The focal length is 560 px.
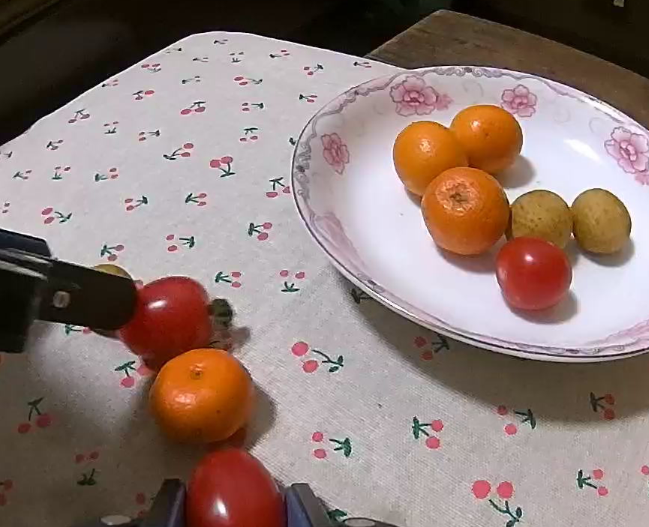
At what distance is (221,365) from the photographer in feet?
0.57

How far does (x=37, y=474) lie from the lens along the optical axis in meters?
0.17

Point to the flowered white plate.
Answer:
(603, 348)

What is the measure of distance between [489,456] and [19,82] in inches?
14.97

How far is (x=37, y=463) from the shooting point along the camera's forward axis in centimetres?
17.2

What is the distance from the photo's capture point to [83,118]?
1.090 feet

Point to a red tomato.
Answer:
[233,514]

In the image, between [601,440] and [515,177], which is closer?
[601,440]

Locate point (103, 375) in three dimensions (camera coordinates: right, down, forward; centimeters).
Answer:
(-8.4, 4.2, 19.7)

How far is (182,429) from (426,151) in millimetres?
149

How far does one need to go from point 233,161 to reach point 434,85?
4.47 inches

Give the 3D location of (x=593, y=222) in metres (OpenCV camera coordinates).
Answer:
(0.111, -0.021, 0.210)

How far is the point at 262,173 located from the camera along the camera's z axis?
280 millimetres

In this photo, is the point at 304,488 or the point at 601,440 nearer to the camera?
the point at 304,488

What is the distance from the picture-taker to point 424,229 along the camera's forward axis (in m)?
0.24

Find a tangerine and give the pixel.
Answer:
(202, 394)

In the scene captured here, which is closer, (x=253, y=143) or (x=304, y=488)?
(x=304, y=488)

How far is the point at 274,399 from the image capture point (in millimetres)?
189

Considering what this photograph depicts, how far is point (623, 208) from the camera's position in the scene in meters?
0.21

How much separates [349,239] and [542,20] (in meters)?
0.90
